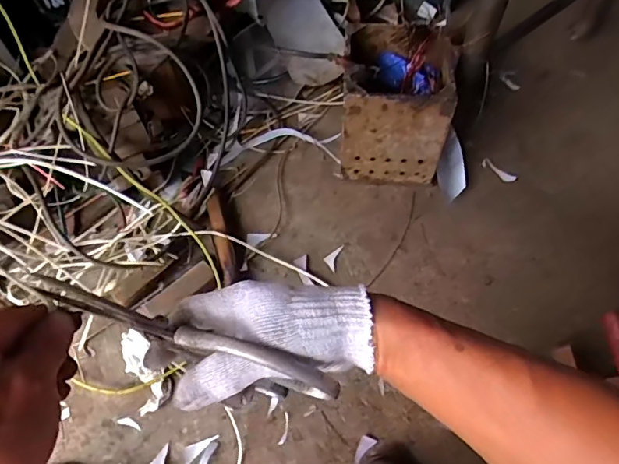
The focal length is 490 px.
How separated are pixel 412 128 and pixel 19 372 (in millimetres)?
744

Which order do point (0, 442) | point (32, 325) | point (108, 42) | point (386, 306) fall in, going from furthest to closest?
point (108, 42) → point (386, 306) → point (32, 325) → point (0, 442)

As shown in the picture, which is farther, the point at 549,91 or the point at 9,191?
the point at 549,91

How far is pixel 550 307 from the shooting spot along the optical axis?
35.01 inches

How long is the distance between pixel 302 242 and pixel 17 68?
694mm

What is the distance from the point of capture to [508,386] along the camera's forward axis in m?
0.299

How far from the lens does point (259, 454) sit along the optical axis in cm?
76.2

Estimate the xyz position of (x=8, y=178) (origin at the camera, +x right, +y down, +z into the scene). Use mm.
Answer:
(-554, -99, 905)

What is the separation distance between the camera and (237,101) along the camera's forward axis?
1.097 m

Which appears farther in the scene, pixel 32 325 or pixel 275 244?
pixel 275 244

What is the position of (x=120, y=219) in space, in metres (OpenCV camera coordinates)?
(-0.374, -0.025, 0.971)

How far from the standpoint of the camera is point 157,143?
1053 mm

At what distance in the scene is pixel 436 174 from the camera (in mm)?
961

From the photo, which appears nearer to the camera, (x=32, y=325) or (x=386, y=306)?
(x=32, y=325)

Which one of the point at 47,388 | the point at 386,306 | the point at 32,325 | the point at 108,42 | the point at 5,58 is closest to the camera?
the point at 47,388

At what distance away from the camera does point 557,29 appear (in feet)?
3.652

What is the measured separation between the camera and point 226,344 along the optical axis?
0.299m

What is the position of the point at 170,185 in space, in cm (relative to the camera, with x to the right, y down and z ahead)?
(-28.9, -9.6, 101.8)

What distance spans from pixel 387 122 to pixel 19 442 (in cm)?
73.9

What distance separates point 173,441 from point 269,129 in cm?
65.6

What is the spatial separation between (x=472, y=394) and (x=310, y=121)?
879 mm

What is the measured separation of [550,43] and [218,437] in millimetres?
1095

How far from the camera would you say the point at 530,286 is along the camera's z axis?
90.7 centimetres
